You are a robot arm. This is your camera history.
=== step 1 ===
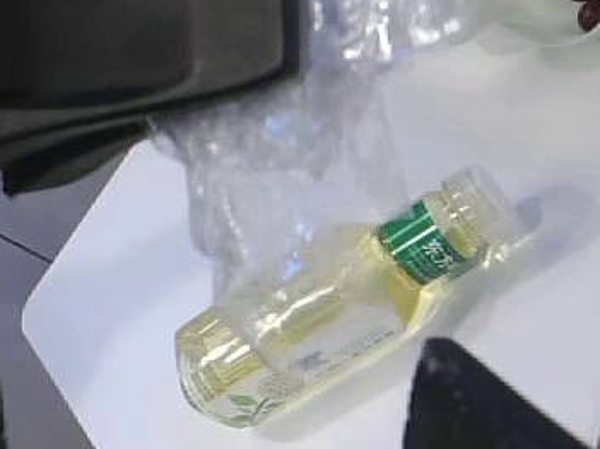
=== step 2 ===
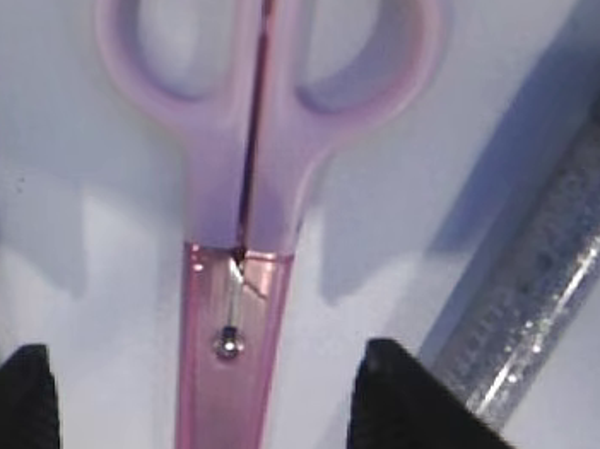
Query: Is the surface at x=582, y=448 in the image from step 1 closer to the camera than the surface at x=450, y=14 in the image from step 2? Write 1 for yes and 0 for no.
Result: 1
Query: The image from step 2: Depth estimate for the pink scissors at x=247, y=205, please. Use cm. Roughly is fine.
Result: around 14 cm
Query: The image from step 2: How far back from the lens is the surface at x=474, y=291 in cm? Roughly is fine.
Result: around 15 cm
